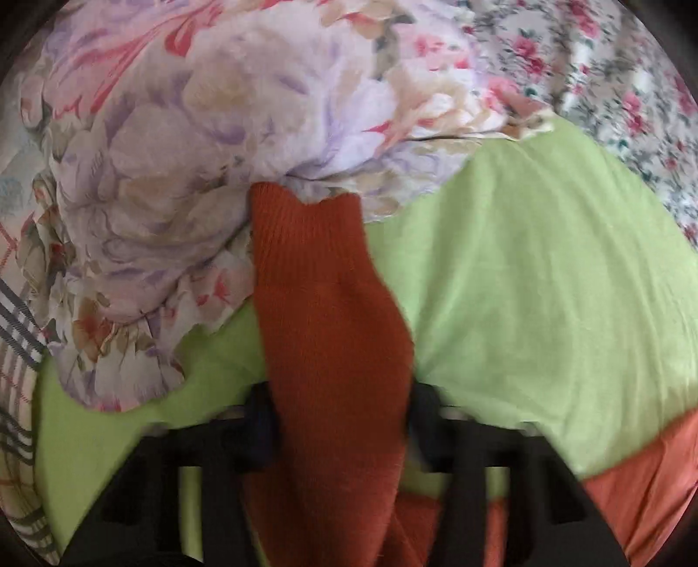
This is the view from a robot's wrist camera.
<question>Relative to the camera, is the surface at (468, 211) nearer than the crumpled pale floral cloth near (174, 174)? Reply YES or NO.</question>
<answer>NO.</answer>
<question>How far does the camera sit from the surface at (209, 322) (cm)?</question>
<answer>12.3 cm.</answer>
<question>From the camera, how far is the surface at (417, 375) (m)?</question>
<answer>0.115 m.</answer>
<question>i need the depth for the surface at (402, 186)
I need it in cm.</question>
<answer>16.3 cm.</answer>
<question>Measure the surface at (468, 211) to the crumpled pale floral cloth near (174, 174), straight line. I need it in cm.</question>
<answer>16.3 cm.</answer>
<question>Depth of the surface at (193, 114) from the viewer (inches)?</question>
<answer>3.3 in.</answer>
